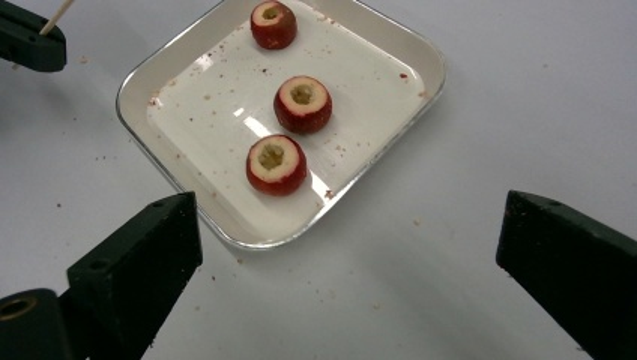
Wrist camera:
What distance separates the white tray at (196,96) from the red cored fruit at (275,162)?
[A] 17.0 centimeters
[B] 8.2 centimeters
[B] 8.2 centimeters
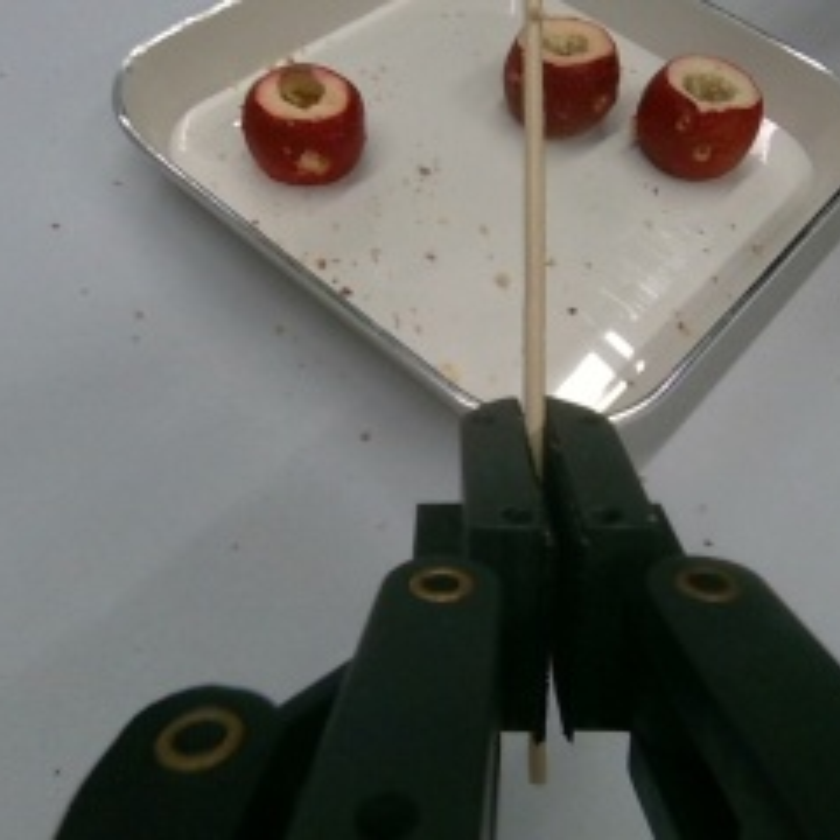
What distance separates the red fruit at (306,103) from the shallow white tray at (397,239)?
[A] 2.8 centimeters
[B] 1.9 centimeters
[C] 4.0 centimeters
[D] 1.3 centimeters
[C] 4.0 centimeters
